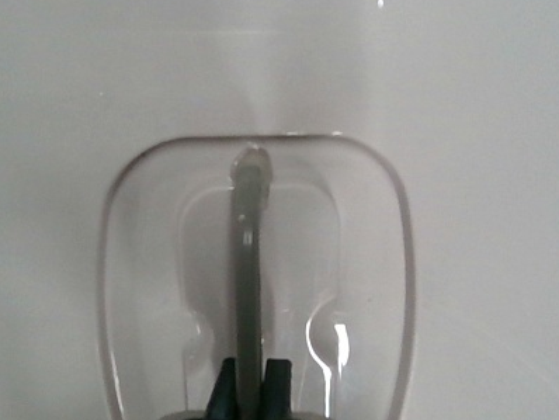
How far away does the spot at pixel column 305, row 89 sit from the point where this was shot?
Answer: 18.7 cm
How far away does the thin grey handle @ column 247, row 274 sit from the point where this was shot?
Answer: 15.0 cm
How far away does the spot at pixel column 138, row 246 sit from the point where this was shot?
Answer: 19.8 cm
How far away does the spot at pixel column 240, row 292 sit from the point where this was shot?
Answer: 14.9 cm
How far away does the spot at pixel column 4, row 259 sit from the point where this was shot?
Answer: 20.8 cm
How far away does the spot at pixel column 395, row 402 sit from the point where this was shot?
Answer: 21.5 cm
